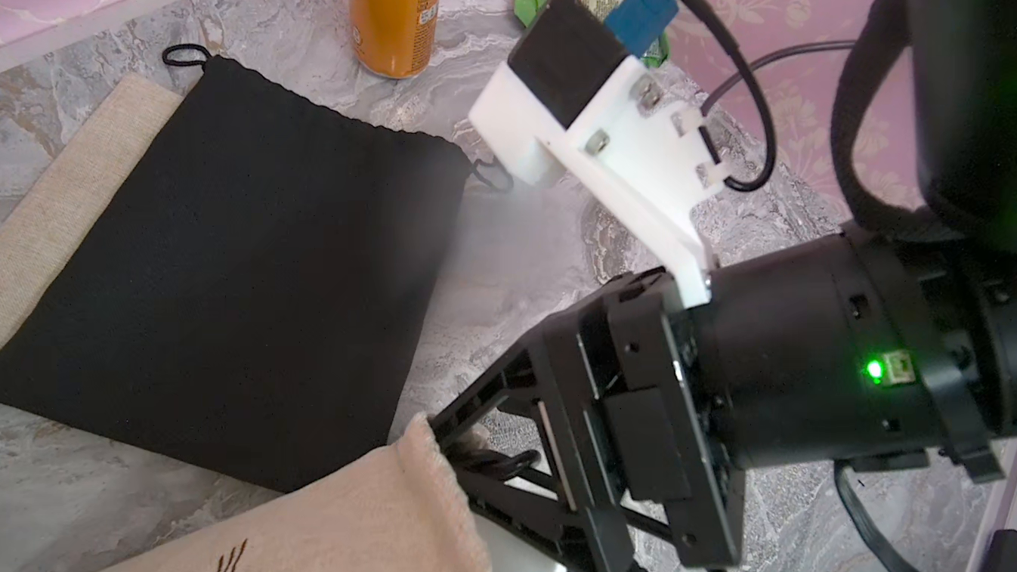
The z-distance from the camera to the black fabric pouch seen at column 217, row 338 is 11.6 inches.
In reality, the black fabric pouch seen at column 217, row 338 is 7.9 inches wide.
